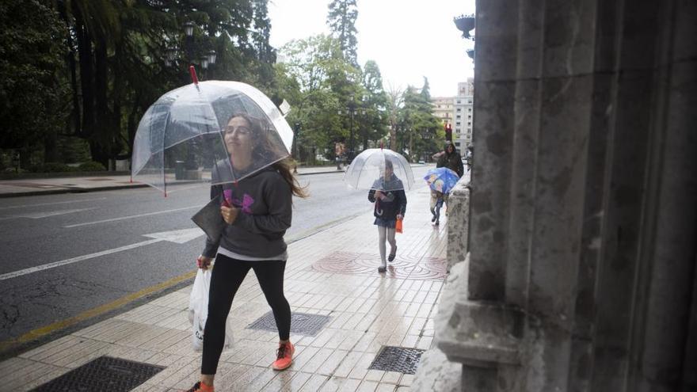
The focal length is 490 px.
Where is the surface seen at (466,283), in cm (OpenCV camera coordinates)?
(45, 33, 185)

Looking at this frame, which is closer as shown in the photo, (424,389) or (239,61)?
(424,389)

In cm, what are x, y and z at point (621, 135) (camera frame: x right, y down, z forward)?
(77, -17, 137)

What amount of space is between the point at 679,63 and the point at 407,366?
3069 mm

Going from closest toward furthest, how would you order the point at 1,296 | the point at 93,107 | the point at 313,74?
the point at 1,296, the point at 93,107, the point at 313,74

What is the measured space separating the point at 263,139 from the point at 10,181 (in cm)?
2223

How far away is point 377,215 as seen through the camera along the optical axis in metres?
7.28

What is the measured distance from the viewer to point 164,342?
14.0 ft

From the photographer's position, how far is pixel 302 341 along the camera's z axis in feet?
14.2

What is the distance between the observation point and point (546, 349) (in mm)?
1547

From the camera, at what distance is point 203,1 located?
1077 inches

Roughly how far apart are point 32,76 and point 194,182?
790 inches

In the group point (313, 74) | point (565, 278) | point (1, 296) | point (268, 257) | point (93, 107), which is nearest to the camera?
point (565, 278)

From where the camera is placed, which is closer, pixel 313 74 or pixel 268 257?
pixel 268 257

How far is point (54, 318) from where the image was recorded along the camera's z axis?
4871 mm

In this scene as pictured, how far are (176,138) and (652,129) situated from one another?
9.29ft

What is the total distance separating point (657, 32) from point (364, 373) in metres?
3.05

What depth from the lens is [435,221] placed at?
12.0 metres

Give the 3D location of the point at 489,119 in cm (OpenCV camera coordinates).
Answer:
(46, -25, 161)

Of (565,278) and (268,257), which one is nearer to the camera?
(565,278)

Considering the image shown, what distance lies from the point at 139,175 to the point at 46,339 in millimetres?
2018

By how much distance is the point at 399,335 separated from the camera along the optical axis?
4469 millimetres

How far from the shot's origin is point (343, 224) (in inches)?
450
